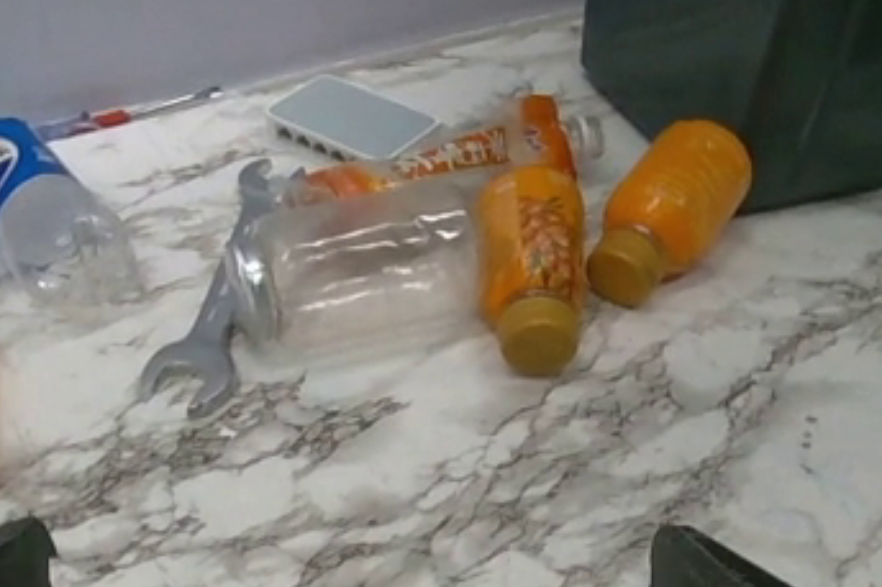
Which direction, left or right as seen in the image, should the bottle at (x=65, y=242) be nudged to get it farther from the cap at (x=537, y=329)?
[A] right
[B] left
B

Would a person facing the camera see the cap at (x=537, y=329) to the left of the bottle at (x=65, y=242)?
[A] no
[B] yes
B

